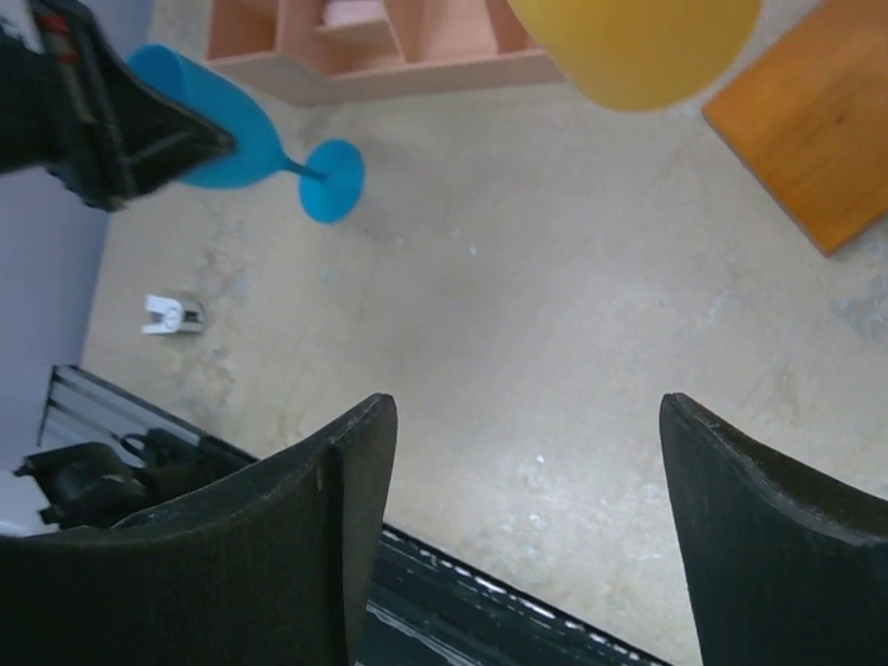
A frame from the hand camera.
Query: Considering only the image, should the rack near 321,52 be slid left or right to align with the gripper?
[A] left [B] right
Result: [B]
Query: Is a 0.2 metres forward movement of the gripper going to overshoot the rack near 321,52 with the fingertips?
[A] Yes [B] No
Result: [B]
